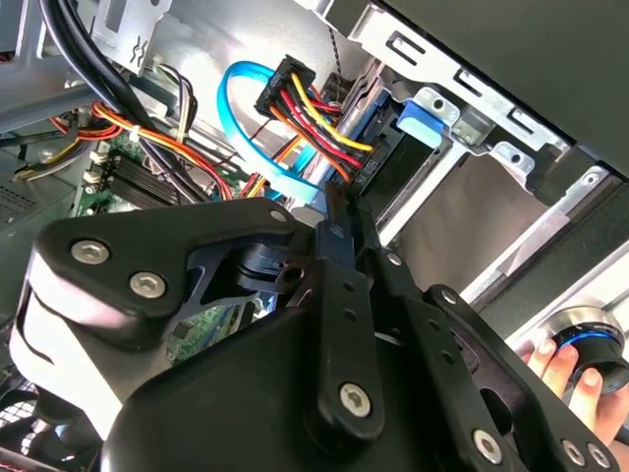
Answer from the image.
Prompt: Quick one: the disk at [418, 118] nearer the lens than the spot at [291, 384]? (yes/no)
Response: No.

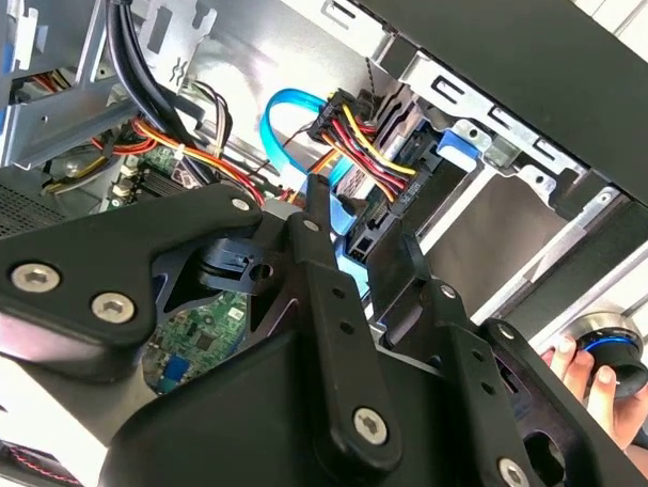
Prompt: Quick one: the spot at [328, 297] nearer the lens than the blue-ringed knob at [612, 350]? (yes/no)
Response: Yes.

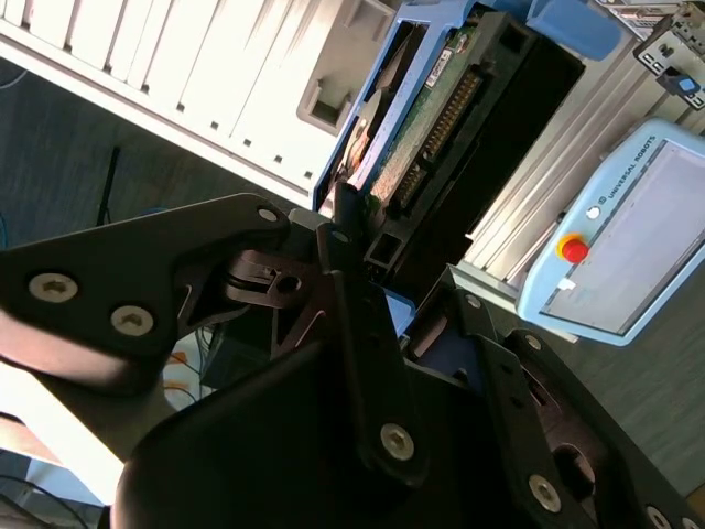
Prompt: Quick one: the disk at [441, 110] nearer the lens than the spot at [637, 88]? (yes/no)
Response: Yes.

